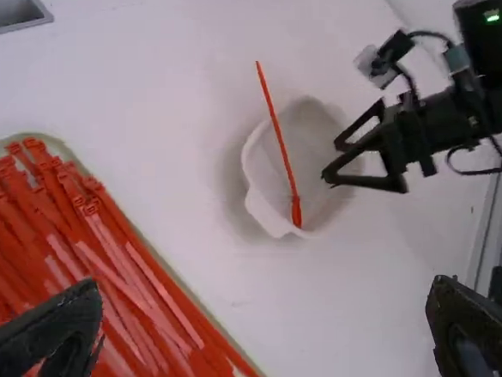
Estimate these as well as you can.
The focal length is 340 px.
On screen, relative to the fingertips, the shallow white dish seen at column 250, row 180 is higher.
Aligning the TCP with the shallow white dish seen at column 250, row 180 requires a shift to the left.
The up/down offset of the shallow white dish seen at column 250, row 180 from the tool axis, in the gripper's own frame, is 88mm down.
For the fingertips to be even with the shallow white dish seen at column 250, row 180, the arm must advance 242mm.
